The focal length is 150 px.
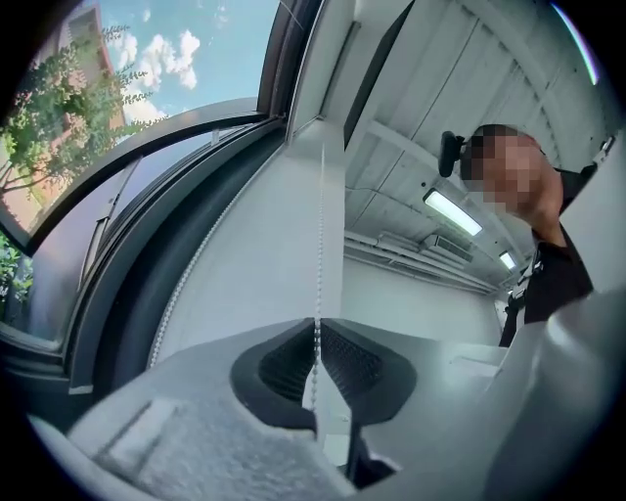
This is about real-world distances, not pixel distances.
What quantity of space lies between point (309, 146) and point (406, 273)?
8.062 ft

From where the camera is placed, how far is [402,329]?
1728mm

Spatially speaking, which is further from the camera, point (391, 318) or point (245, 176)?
point (391, 318)

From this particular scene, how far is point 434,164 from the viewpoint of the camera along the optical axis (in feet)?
3.497

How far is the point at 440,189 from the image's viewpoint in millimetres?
1373

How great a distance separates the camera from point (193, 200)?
188 mm

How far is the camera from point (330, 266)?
23.6 centimetres

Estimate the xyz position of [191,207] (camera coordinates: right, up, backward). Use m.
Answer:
(-0.184, 0.061, -0.182)

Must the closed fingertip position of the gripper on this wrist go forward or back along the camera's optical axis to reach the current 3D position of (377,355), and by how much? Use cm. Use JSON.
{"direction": "back", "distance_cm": 5.3}

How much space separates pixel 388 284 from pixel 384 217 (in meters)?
1.015

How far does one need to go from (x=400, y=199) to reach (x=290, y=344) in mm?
1991

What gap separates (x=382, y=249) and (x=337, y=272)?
1974 mm

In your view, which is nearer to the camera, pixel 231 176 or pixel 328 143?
pixel 231 176

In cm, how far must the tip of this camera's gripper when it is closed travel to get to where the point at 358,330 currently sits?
3.4

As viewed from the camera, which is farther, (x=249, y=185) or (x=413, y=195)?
(x=413, y=195)

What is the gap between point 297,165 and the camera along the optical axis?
1.316ft

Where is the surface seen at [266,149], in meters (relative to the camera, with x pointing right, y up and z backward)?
(-0.128, 0.271, -0.352)

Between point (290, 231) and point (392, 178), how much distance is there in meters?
1.674

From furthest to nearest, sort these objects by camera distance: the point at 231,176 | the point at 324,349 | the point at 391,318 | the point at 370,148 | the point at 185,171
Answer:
1. the point at 391,318
2. the point at 370,148
3. the point at 231,176
4. the point at 185,171
5. the point at 324,349

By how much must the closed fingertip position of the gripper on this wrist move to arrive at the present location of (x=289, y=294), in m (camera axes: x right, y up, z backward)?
(-0.042, -0.011, -0.090)

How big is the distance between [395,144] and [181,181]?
1.501 meters

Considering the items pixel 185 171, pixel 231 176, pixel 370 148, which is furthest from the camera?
pixel 370 148

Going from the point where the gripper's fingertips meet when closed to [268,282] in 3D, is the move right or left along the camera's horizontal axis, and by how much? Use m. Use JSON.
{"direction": "left", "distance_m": 0.072}

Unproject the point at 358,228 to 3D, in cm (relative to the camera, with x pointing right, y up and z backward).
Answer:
(66.7, 28.9, -212.1)

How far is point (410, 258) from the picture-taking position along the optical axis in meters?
2.027

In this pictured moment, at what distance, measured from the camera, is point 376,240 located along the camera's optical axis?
1.784m

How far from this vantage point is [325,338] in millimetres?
93
